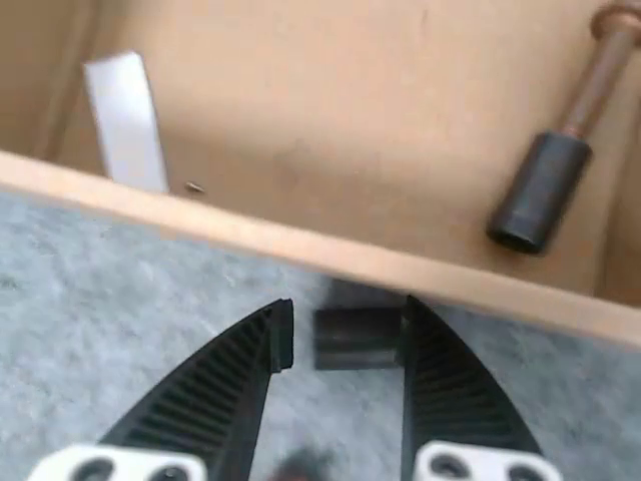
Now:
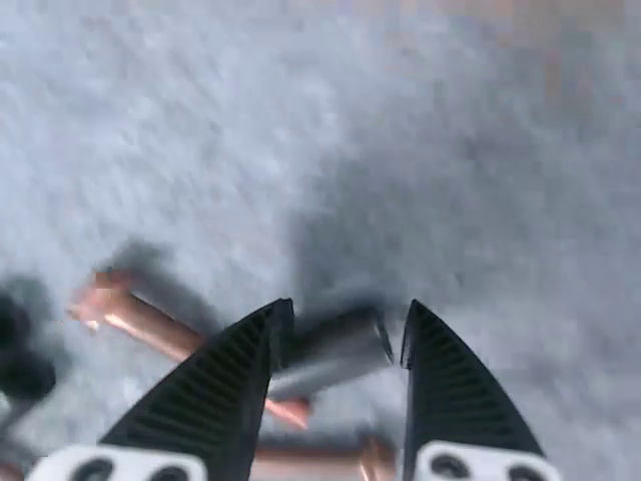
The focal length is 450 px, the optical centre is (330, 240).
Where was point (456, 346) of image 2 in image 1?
on the gripper
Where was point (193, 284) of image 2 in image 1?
out of view
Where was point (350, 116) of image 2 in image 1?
hidden
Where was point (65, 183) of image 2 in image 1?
hidden
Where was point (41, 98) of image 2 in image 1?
hidden
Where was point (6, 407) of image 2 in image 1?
out of view
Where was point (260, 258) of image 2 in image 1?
out of view
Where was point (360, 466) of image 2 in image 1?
out of view
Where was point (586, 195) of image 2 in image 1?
out of view
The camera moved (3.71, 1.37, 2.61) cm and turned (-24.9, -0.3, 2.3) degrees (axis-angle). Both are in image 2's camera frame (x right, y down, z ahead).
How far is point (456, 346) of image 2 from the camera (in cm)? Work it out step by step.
Match in image 1: it moves with the camera, so can't triangulate
Depth by eye ~ 10.5 cm
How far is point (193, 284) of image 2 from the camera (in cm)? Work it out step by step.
Match in image 1: out of view, so can't triangulate
Depth by eye ~ 12.9 cm
